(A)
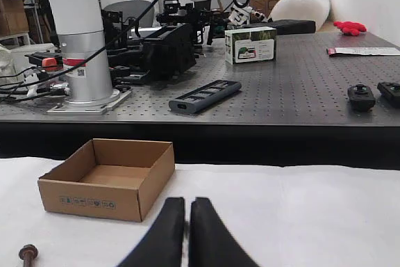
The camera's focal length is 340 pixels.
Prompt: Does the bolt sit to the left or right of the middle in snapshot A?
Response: Left.

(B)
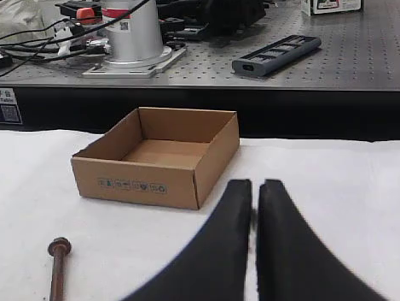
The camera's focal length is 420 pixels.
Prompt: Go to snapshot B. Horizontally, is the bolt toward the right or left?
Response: Left.

